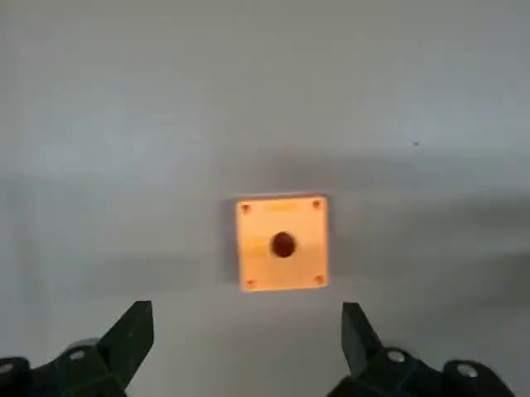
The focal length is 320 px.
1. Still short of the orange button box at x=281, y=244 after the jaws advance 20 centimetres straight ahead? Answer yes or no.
No.
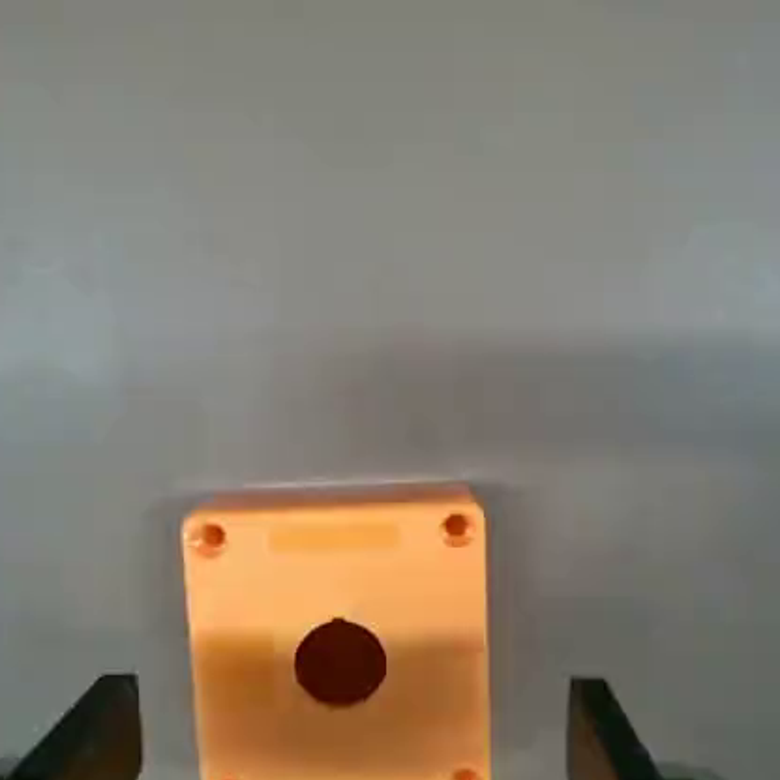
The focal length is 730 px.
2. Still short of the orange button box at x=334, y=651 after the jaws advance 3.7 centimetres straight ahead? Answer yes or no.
No.
